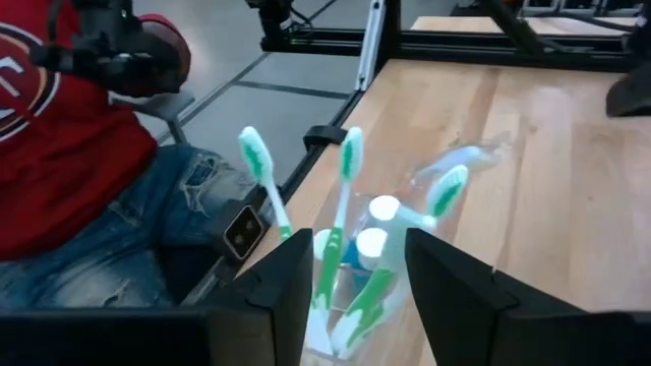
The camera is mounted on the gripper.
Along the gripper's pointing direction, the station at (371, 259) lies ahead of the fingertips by 8.5 cm.
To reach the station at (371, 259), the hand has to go right.
